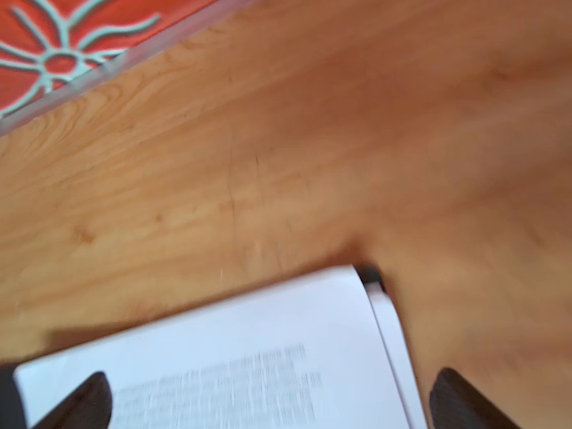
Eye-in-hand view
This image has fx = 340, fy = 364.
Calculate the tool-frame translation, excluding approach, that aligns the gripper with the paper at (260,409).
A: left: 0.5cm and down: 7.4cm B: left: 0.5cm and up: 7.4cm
A

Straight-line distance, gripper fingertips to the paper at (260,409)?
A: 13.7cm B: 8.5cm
B

